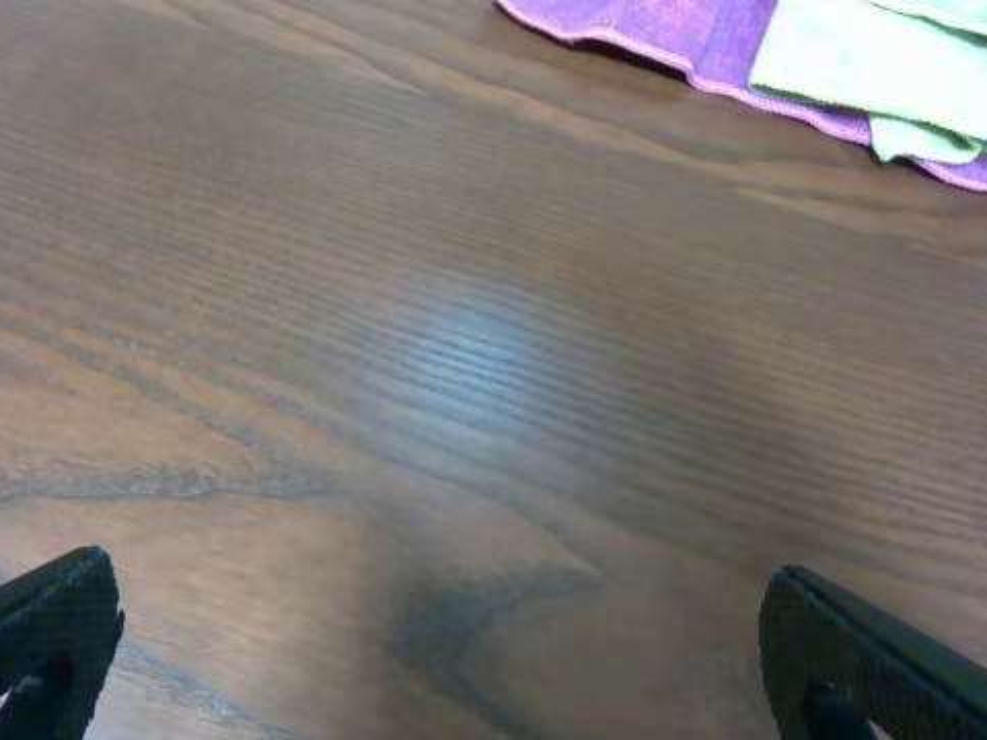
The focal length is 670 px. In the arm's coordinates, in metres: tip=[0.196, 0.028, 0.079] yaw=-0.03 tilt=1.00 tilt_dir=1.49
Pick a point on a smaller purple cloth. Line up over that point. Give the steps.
Smaller purple cloth: at (700, 33)
Where the gripper would land: (403, 690)
Offset right in the picture ≈ 0.124 m
Offset up in the picture ≈ 0.271 m
Picture right, in the arm's axes = (cos(yaw), sin(yaw)) = (cos(-0.03), sin(-0.03)) = (1.000, -0.030)
Picture up, in the arm's axes = (-sin(yaw), cos(yaw)) = (0.030, 1.000)
Move = offset right × picture right + offset up × picture up = 0.124 × (1.000, -0.030) + 0.271 × (0.030, 1.000) = (0.132, 0.267) m
Target = tip + move = (0.196, 0.028) + (0.132, 0.267) = (0.328, 0.295) m
Length of the move = √(0.132² + 0.267²) = 0.298 m
Already lined up (within 0.02 m)? 0.298 ≥ 0.02, so no
